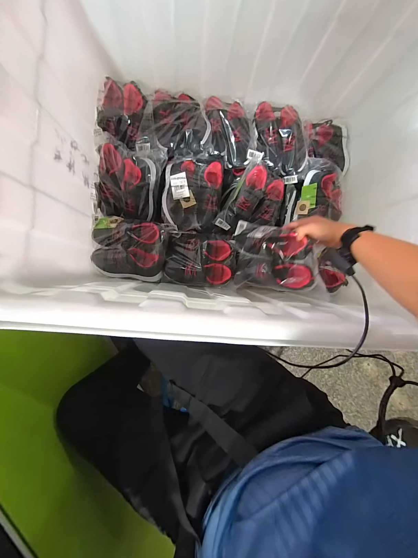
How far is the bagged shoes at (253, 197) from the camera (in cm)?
69.5
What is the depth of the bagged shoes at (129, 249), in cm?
66.4
